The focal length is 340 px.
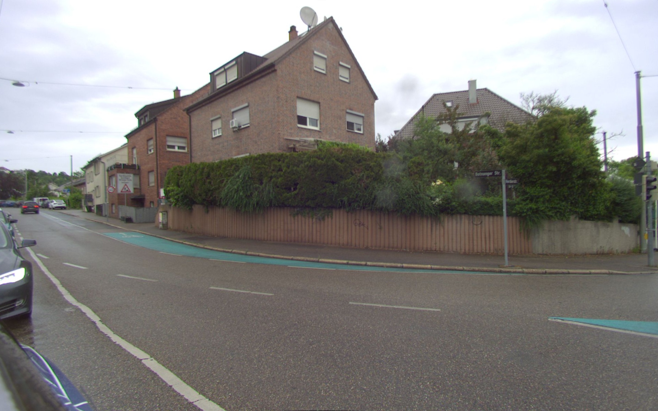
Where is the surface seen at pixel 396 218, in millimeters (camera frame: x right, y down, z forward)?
(3044, 574, 14347)

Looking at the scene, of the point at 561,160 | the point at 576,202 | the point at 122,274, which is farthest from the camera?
the point at 576,202

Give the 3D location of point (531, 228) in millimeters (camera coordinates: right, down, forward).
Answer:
(8758, 1009, 14410)

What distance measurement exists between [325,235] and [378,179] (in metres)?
3.28

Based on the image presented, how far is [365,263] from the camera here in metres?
10.7

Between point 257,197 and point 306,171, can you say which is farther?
point 257,197

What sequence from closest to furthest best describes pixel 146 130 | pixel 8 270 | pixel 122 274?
pixel 8 270 < pixel 122 274 < pixel 146 130

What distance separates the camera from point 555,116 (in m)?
12.4

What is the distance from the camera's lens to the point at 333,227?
14841mm

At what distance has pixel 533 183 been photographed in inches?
555

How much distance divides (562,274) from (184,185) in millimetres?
17276

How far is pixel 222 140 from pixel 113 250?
412 inches

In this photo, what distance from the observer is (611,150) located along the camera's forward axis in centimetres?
1467

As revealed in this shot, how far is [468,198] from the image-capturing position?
1415cm

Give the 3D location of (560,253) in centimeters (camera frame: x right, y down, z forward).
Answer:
(1008, 205, 1459)

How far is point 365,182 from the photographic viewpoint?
1412 cm

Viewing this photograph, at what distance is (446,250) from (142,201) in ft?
97.4

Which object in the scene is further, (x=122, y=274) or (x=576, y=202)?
(x=576, y=202)

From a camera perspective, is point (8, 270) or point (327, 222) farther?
point (327, 222)

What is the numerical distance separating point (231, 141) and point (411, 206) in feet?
41.1

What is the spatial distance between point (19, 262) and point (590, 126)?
62.6 ft

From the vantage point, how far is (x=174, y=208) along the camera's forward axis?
70.3 feet

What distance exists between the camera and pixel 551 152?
1334cm
